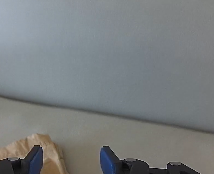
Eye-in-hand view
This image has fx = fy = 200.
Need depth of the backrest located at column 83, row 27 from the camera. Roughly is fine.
0.30 m.

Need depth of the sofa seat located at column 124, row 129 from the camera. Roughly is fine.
0.28 m.

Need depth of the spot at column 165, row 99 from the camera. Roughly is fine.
0.28 m.

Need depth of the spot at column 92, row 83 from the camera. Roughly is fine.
0.32 m.

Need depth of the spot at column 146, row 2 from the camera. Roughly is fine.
0.26 m.

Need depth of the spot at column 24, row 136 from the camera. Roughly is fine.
0.28 m.

